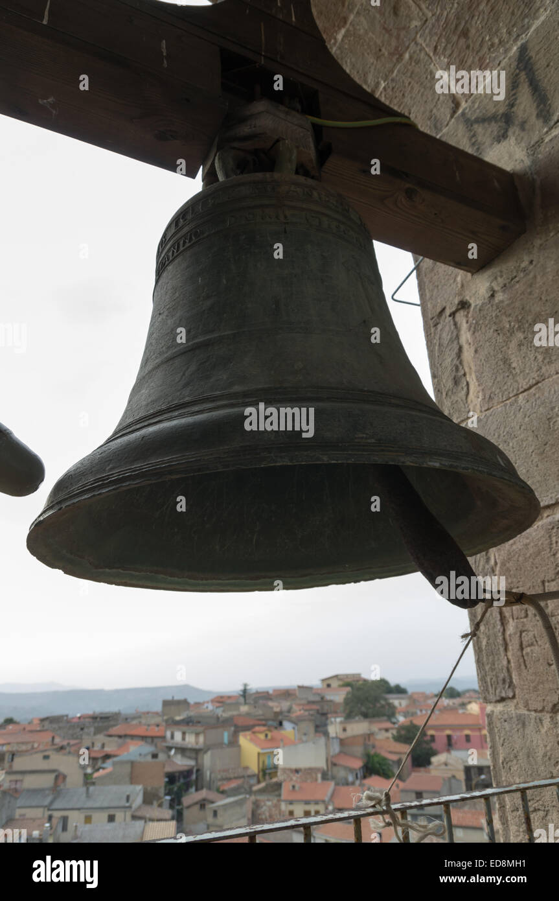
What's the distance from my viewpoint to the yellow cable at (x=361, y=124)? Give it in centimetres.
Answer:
Roughly 155.3 centimetres.
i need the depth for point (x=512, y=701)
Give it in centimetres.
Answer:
I'd say 176.8 centimetres.
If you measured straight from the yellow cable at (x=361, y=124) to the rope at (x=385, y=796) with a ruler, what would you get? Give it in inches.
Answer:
approx 49.8 inches
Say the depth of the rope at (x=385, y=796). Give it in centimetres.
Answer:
Maybe 126.8 centimetres.
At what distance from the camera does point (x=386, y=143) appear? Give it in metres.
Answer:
That's 1.633 metres.
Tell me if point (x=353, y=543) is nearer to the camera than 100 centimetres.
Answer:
no
